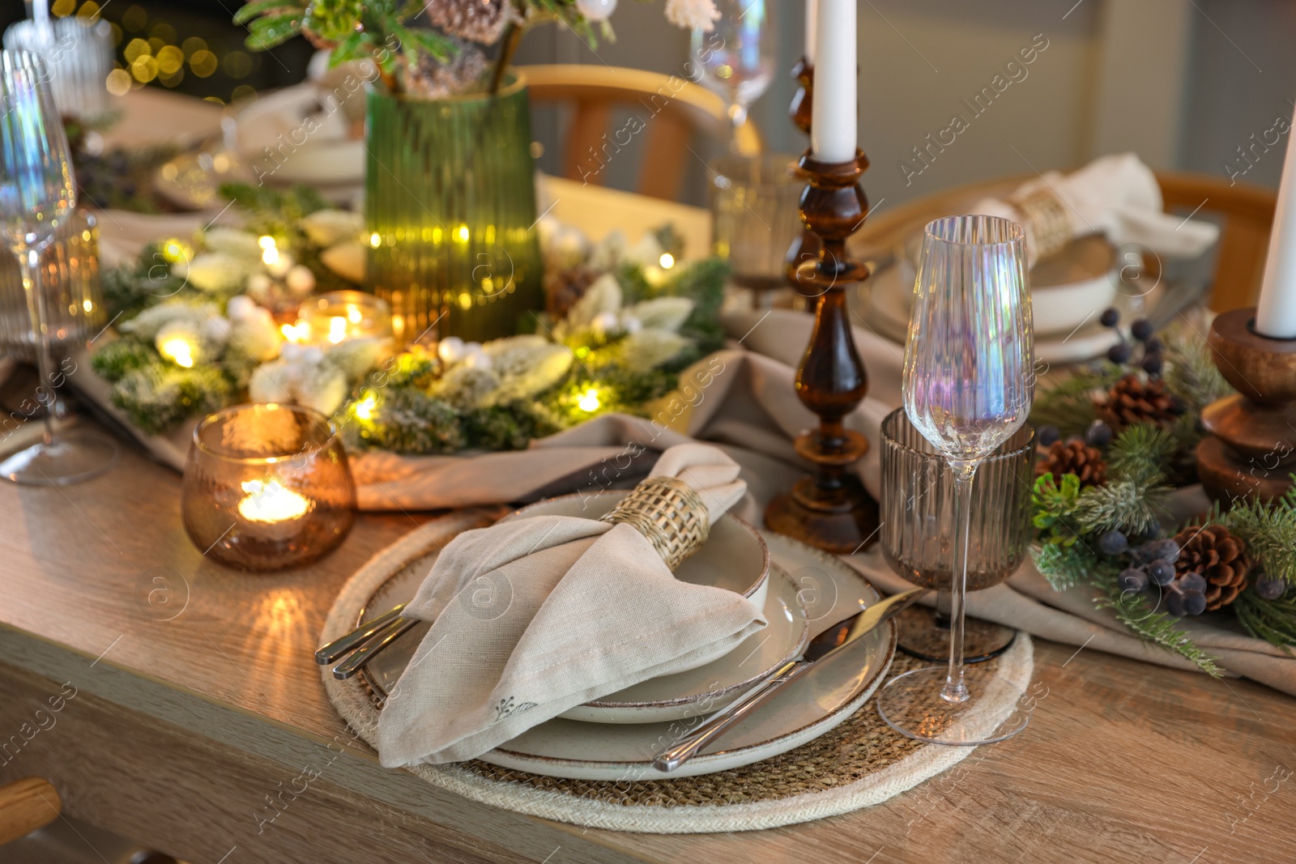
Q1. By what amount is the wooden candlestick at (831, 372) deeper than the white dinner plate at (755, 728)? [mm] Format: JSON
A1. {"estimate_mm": 166}

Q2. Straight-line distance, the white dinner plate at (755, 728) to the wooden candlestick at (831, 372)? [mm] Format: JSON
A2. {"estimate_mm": 259}

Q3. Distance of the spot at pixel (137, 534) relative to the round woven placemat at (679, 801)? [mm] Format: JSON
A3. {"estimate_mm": 438}

